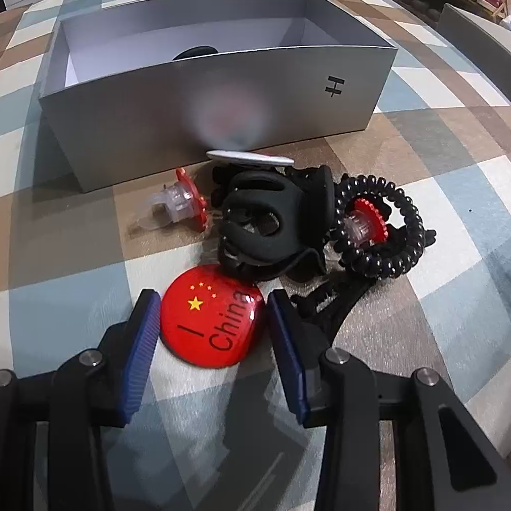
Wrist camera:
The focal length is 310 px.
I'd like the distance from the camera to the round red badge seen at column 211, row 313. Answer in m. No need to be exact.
The camera sees the round red badge seen at column 211, row 313 at a depth of 0.12 m.

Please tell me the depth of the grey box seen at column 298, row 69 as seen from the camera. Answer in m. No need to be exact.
Seen from the camera, the grey box seen at column 298, row 69 lies at a depth of 0.13 m.

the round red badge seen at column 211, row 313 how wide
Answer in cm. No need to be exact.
The breadth of the round red badge seen at column 211, row 313 is about 4 cm.

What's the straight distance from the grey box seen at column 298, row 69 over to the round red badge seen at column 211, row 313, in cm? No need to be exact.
The Euclidean distance from the grey box seen at column 298, row 69 to the round red badge seen at column 211, row 313 measures 12 cm.

